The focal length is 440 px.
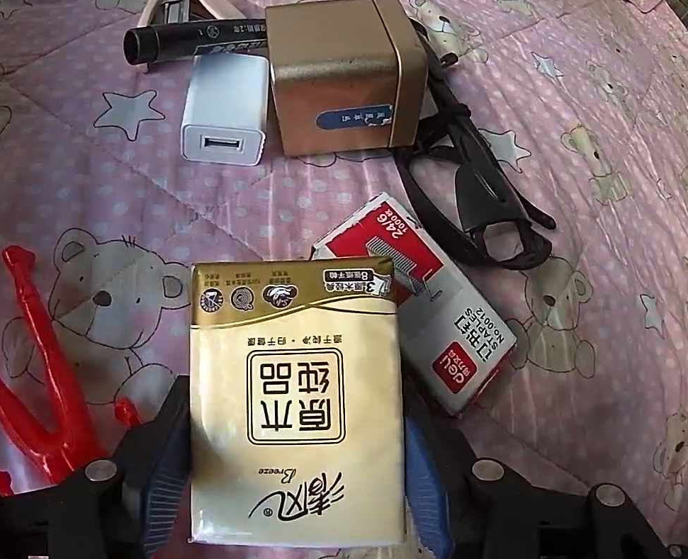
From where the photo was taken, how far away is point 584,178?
0.228 metres

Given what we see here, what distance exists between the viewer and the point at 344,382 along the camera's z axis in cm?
10.1

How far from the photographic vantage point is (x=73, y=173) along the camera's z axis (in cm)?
13.4

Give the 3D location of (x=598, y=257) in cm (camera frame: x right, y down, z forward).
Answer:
(13.7, -1.1, 20.5)

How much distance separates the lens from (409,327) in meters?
0.136

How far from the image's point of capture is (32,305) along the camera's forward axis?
0.340 feet

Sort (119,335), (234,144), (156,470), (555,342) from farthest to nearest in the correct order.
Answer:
(555,342), (234,144), (119,335), (156,470)

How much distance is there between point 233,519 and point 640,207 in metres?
0.293

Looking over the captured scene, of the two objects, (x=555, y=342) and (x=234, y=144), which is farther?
(x=555, y=342)

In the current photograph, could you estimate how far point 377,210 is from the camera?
0.147 metres

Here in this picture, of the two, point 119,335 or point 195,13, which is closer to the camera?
point 119,335

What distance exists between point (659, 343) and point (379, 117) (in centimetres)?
20.0

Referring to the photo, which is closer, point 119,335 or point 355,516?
point 355,516

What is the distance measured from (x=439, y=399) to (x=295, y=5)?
14.7 cm

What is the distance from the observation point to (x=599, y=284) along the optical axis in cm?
19.7

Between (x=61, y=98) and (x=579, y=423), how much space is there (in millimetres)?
261

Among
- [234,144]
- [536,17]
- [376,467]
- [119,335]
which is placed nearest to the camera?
[376,467]

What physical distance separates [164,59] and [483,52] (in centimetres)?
20.5

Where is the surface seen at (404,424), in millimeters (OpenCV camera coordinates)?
(15, 35, 100)

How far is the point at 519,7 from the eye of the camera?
0.307 m

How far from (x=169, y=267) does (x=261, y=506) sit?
8.1 cm

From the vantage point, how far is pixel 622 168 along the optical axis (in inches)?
9.98

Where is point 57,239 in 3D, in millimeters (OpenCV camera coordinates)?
(-96, -13, 124)
